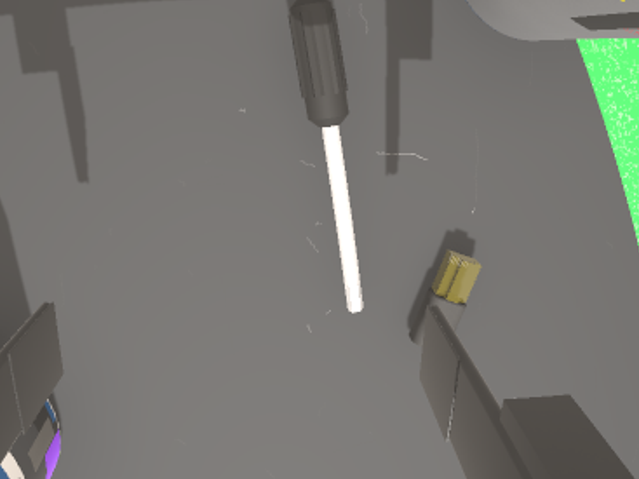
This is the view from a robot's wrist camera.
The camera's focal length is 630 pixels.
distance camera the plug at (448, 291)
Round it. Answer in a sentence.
Along the camera's viewing axis, the plug at (448, 291) is 8 inches out.
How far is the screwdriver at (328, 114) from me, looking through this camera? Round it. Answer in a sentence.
The screwdriver at (328, 114) lies at roughly 7 inches from the camera.
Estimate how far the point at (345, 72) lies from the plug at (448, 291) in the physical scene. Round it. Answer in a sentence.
In the real scene, the plug at (448, 291) and the point at (345, 72) are separated by 3 inches, point to point.
